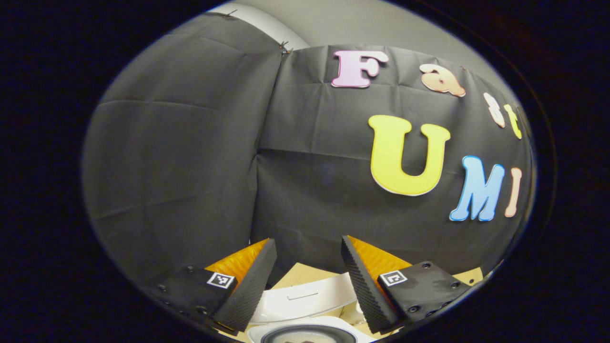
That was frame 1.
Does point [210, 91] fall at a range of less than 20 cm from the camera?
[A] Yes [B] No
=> B
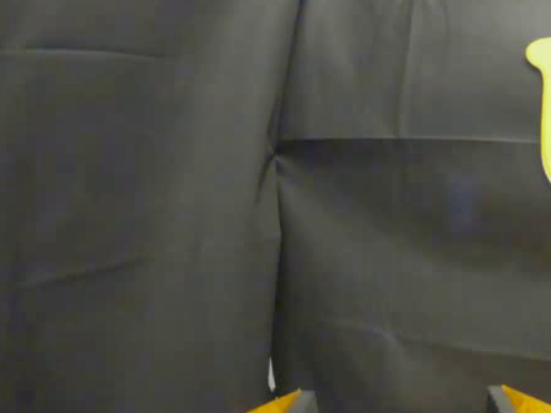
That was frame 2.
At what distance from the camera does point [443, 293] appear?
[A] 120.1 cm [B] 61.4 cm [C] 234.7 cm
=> B
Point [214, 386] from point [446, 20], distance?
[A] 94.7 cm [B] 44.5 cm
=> A
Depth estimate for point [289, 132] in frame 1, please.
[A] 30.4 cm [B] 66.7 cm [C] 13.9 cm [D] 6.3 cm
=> B
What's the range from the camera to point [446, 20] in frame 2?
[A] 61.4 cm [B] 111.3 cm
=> A
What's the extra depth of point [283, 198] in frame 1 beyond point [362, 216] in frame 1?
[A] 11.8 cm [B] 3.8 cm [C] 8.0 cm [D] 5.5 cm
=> A
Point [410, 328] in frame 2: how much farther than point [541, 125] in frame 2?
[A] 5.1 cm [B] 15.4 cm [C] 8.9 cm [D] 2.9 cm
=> B
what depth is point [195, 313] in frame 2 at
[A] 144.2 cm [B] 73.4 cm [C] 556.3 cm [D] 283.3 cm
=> B
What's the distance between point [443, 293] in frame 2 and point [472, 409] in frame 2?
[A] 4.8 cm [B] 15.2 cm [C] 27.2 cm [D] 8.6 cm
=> C
